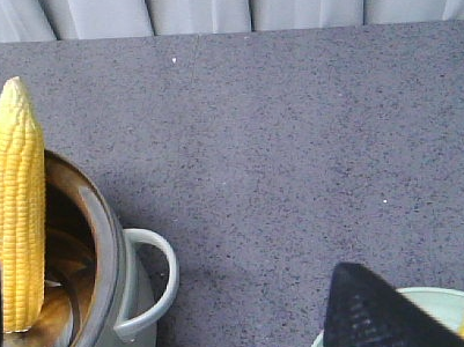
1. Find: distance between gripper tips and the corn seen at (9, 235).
~298 millimeters
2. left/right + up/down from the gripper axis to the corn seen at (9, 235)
107 millimeters left, then 119 millimeters down
